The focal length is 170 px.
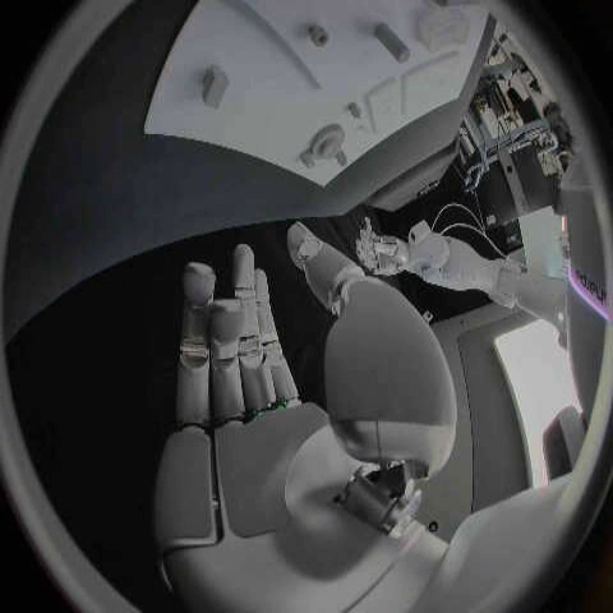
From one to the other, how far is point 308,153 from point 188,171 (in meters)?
0.188

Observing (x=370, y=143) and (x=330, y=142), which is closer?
(x=330, y=142)

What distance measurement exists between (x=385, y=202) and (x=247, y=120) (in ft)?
4.164

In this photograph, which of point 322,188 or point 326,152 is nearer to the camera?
point 326,152

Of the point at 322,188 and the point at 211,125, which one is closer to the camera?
the point at 211,125

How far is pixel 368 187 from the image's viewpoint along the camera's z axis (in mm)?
606

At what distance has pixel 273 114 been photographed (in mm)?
149

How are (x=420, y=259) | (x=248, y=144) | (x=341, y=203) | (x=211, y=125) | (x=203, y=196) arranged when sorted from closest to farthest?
(x=211, y=125) < (x=248, y=144) < (x=203, y=196) < (x=420, y=259) < (x=341, y=203)

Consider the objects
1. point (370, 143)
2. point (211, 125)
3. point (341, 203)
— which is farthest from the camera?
point (341, 203)

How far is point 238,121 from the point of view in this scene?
0.134 m

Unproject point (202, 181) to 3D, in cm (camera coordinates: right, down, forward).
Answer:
(-13.5, -13.6, 18.9)

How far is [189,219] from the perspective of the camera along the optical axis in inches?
9.26

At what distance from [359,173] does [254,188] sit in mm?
336

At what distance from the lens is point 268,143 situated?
190mm

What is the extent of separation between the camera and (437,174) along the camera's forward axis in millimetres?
1039

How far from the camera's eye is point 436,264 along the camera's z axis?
382 mm

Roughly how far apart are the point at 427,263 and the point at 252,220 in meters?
0.482

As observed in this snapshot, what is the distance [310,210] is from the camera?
0.550 m

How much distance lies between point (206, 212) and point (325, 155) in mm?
215

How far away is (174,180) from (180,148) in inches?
1.70

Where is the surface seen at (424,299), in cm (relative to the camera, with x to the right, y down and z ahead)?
(247.9, -10.7, 294.1)

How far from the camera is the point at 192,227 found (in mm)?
261

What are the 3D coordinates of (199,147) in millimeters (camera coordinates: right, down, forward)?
(-111, -140, 139)
